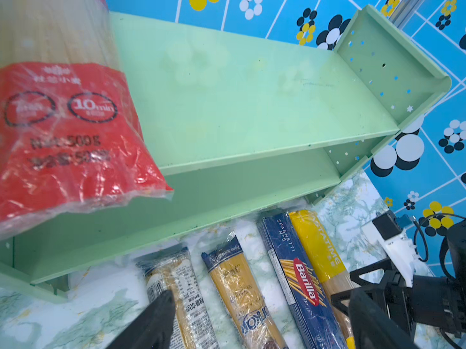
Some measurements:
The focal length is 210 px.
To separate the dark blue Barilla pack from the gripper, is it good advice to move the dark blue Barilla pack toward the camera image's left?
Answer: no
Nudging the dark blue Barilla pack so it sits nearer the image's vertical centre line means moving it which way, right or left?
Answer: left
